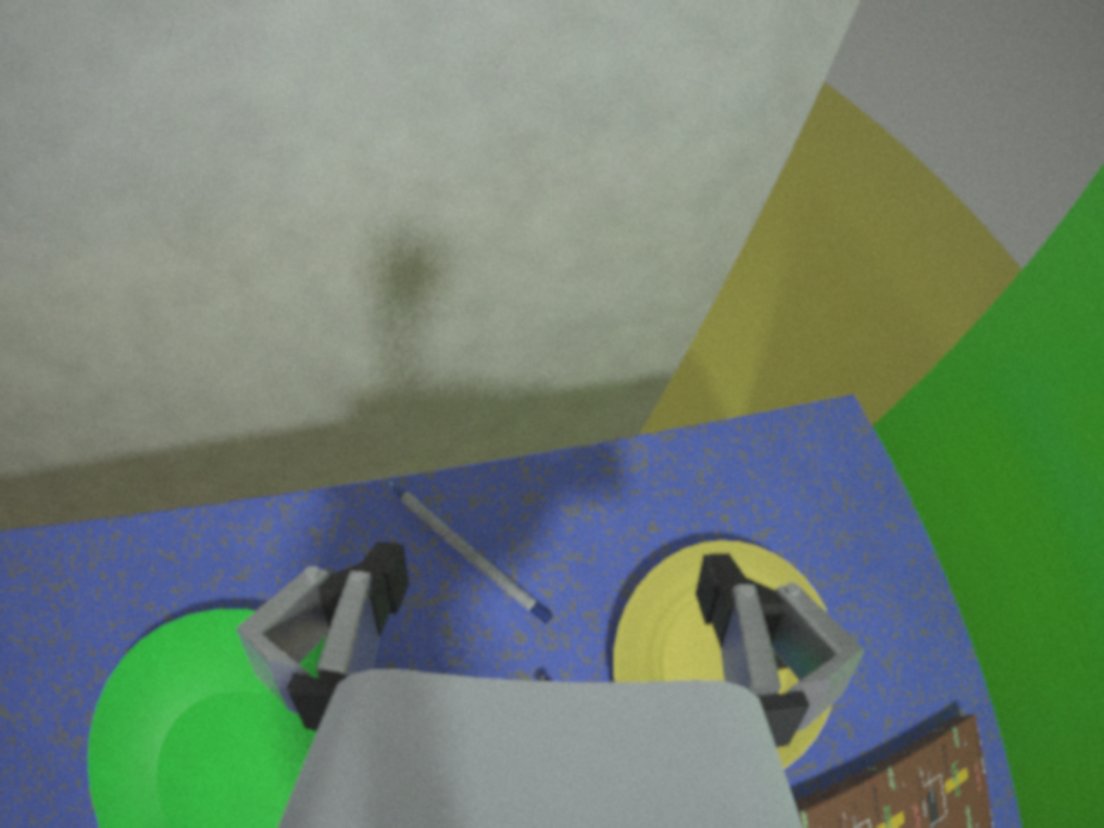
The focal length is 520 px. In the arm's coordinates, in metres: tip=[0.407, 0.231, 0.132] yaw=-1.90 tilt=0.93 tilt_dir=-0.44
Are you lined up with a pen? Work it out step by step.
Pen: at (473, 556)
Where the gripper would land if lowered vertically: (511, 639)
Gap right in the picture ≈ -0.027 m
Gap up in the picture ≈ 0.048 m
Picture right, in the arm's axes = (cos(yaw), sin(yaw)) = (cos(-1.90), sin(-1.90)) = (-0.323, -0.946)
Picture up, in the arm's axes = (-sin(yaw), cos(yaw)) = (0.946, -0.323)
Move = gap right × picture right + gap up × picture up = -0.027 × (-0.323, -0.946) + 0.048 × (0.946, -0.323) = (0.054, 0.010) m
New position = tip + move = (0.407, 0.231) + (0.054, 0.010) = (0.461, 0.241) m
Length of the move = √(0.054² + 0.010²) = 0.055 m
Lined up (within 0.02 m)? 0.055 ≥ 0.02, so no
